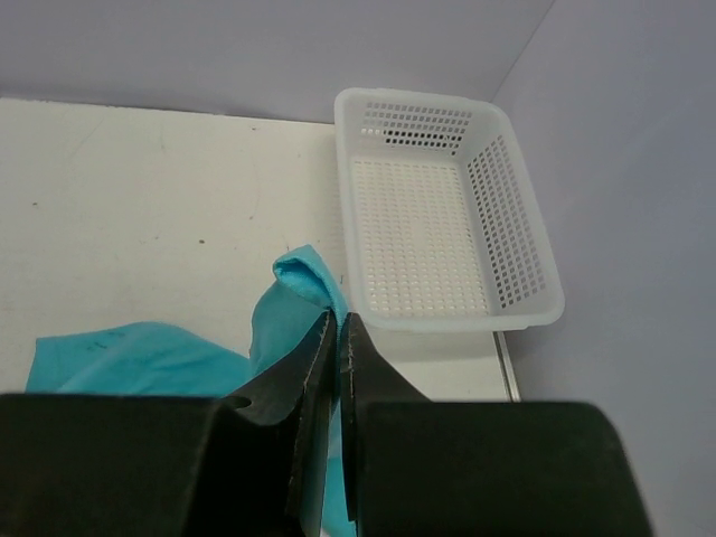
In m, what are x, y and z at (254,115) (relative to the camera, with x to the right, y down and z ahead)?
(-0.162, -0.249, 0.683)

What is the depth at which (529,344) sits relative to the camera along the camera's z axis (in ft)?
2.002

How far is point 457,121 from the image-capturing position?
2.169ft

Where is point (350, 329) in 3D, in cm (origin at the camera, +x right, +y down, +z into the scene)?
(-0.2, 1.6, 12.8)

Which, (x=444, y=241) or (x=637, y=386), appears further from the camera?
(x=444, y=241)

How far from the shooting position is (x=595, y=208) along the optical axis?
1.619ft

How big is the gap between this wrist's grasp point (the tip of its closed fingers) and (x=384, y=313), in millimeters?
438

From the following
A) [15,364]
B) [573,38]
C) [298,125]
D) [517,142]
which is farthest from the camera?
[298,125]

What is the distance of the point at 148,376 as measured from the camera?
48.0 centimetres

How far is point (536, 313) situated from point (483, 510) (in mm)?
553

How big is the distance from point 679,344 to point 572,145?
25.7 centimetres

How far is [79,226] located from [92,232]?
1.7 centimetres

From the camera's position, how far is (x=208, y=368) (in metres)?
0.497

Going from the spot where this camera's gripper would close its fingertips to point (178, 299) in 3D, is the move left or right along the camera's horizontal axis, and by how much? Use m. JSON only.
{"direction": "left", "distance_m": 0.214}

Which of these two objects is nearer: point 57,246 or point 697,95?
point 697,95

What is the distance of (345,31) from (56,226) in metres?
0.442

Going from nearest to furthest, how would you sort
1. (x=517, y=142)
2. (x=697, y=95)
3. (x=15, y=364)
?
(x=697, y=95), (x=15, y=364), (x=517, y=142)

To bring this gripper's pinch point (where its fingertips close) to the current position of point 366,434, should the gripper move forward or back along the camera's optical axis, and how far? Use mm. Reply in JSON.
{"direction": "back", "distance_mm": 116}

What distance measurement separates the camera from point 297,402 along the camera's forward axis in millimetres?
77

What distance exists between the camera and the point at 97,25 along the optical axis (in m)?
0.526

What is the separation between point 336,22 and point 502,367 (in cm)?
50.3

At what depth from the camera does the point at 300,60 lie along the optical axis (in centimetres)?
60.0

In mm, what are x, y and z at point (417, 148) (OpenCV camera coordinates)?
(95, -202, 695)

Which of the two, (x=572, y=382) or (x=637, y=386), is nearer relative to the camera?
(x=637, y=386)

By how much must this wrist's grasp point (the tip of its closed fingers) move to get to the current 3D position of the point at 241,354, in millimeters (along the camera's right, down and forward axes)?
(-134, 78, 375)

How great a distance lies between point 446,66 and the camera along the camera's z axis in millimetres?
630

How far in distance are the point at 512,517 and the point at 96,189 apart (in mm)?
661
